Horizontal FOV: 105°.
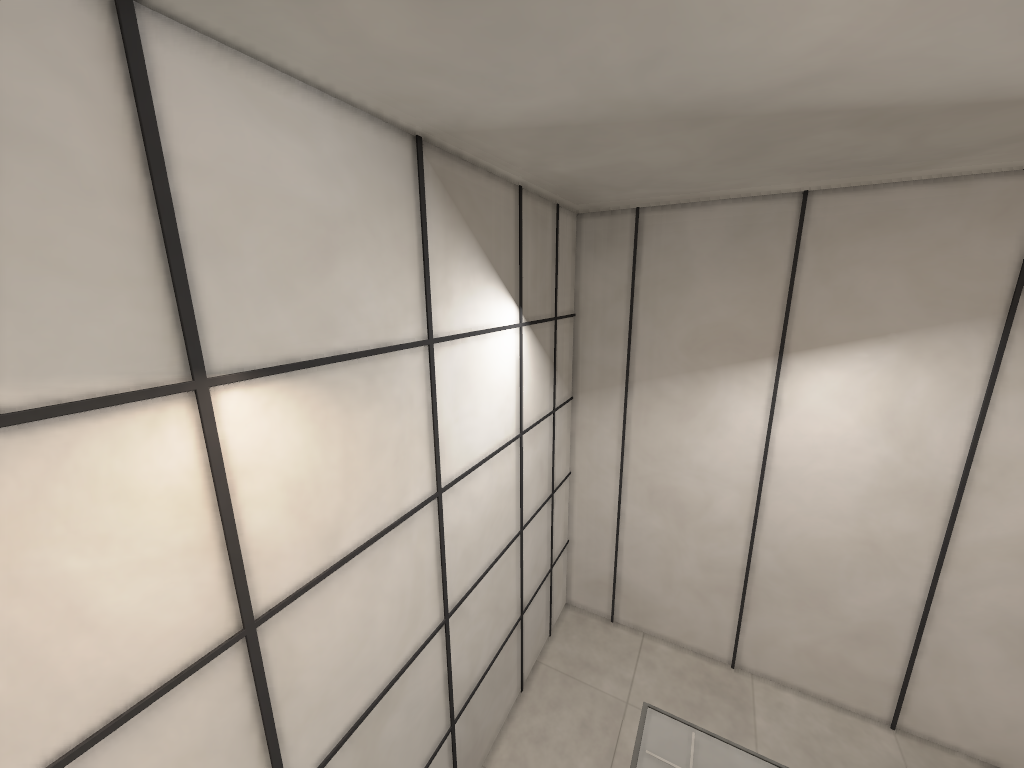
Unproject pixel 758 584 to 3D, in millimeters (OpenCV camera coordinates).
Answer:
(1334, 1085, 2130)

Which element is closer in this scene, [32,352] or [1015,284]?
[32,352]

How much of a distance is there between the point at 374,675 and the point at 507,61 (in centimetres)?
152.5

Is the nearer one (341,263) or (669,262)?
(341,263)

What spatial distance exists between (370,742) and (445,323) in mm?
1251

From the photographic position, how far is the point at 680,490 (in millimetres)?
2220

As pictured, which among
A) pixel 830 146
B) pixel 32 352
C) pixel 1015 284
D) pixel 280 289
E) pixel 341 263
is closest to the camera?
pixel 32 352

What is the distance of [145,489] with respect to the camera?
620 millimetres

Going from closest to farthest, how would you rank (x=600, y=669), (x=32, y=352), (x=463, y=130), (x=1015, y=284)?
(x=32, y=352) → (x=463, y=130) → (x=1015, y=284) → (x=600, y=669)

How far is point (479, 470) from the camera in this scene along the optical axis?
60.13 inches

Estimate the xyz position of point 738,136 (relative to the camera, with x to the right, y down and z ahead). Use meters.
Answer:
(0.618, -0.675, 1.073)

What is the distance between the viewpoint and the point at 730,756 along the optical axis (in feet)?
4.049

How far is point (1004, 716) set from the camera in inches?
69.07

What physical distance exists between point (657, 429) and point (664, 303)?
694 mm

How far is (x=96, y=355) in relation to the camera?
1.824ft

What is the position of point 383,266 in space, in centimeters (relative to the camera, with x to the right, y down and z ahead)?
(-32.6, -29.8, 99.9)

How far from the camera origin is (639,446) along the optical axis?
2.278 m

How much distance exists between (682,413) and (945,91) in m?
1.510

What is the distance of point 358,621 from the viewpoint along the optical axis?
1.050m

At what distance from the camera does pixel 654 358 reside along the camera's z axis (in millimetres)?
2135

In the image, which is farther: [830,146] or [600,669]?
[600,669]

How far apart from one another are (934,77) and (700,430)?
5.204 ft

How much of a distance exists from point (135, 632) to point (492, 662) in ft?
5.025
